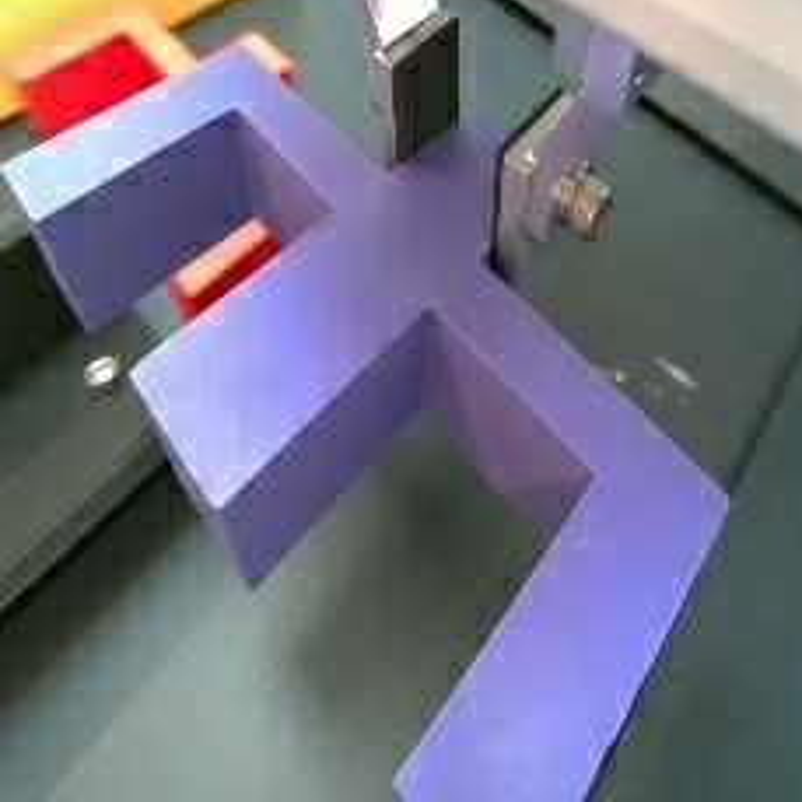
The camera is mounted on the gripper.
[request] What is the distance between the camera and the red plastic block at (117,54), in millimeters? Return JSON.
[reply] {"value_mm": 276}
